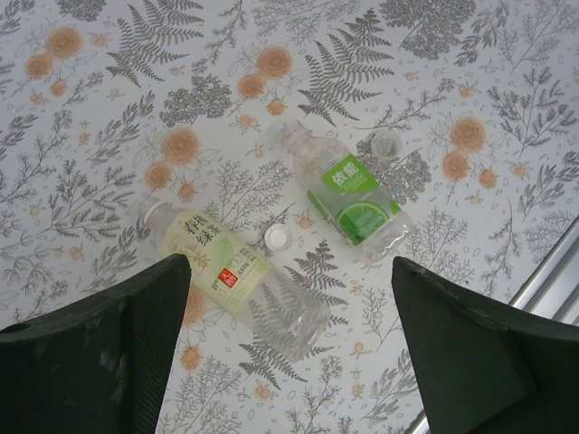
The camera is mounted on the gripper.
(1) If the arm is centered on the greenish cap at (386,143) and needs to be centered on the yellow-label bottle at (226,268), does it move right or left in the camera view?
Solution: Left
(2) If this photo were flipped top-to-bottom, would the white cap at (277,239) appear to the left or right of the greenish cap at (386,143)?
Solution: Left
